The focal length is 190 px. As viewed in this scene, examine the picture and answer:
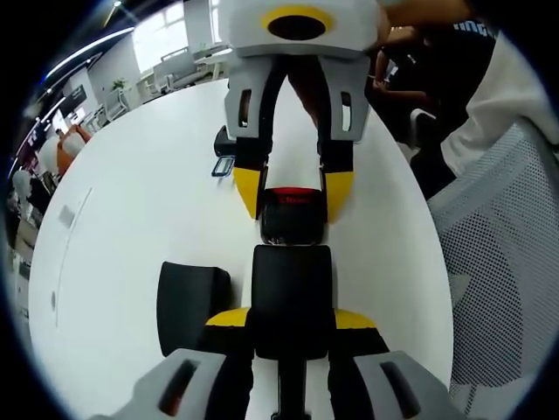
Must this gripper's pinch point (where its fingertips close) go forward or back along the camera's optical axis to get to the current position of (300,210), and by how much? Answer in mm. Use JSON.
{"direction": "forward", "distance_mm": 22}

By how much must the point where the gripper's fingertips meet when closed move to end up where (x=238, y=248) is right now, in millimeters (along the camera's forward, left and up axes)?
(30, 42, 37)

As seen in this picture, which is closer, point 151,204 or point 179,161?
point 151,204

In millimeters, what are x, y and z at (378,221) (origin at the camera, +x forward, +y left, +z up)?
(159, -87, 1)

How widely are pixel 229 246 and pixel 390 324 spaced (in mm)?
146

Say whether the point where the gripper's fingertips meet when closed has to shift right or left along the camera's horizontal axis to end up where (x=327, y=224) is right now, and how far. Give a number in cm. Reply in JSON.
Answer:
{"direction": "right", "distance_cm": 3.2}

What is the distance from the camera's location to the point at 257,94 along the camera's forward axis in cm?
10.4

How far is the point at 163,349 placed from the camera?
0.082 m

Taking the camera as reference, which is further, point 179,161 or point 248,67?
point 179,161

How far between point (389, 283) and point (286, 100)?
0.339 metres

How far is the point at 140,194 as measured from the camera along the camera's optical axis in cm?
18.1

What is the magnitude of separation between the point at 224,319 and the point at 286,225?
0.256 ft

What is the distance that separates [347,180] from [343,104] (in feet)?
0.179

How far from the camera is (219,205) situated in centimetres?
16.9

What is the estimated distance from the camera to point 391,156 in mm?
212

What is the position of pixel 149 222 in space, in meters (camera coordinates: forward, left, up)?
(0.159, 0.146, 0.000)

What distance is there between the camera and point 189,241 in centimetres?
14.9

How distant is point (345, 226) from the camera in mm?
157

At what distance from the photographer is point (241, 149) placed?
0.405ft

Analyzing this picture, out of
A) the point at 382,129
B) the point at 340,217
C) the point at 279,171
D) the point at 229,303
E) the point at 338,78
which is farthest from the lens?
the point at 382,129

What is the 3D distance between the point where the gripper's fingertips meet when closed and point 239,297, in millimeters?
39

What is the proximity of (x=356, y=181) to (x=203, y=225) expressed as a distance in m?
0.160

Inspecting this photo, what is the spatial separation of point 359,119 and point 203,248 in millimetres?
155

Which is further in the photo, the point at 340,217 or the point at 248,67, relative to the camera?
the point at 340,217

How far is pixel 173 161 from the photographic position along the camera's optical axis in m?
0.209

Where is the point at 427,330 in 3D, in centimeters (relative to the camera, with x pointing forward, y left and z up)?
(10.3, -12.1, -9.2)

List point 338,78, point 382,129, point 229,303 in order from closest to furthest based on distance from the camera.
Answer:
point 338,78 < point 229,303 < point 382,129
